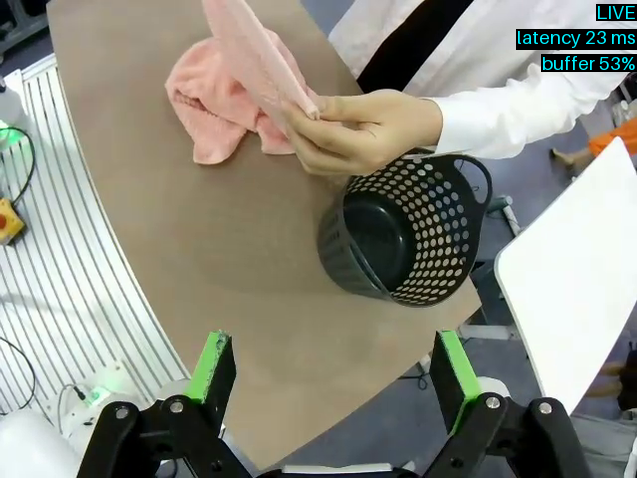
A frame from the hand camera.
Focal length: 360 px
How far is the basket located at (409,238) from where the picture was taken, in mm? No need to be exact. Approximately 710 mm.
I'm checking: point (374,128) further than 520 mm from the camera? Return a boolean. False
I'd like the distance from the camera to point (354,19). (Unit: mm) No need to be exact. Approximately 691 mm.
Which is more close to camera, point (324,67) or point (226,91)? Point (226,91).
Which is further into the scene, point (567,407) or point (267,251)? Point (567,407).
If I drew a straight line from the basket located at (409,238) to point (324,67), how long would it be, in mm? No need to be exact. Approximately 426 mm.
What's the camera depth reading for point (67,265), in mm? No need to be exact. Approximately 654 mm.
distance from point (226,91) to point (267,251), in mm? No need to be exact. Approximately 307 mm.
